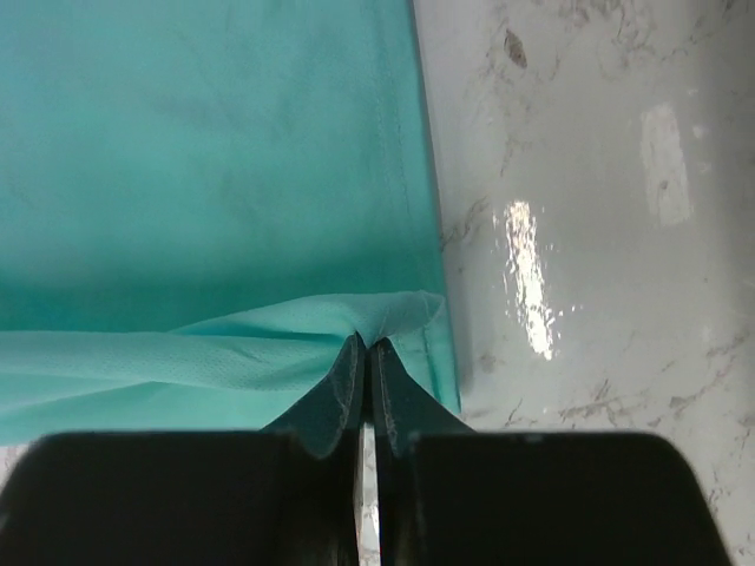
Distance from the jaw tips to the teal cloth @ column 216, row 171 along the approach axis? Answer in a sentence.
The forward distance from the fingertips along the gripper's axis to the teal cloth is 3.1 inches.

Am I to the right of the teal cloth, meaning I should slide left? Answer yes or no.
yes

